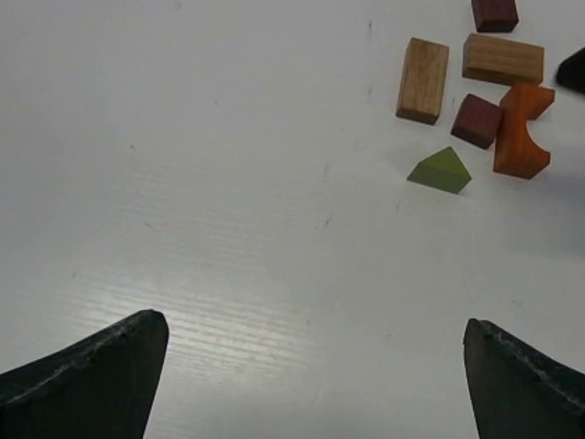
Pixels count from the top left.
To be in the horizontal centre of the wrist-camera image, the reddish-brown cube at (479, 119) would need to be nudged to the left.
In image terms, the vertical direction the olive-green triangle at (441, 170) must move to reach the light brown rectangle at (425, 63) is up.
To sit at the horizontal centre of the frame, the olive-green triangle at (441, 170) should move left.
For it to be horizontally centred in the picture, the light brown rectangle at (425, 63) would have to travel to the left.
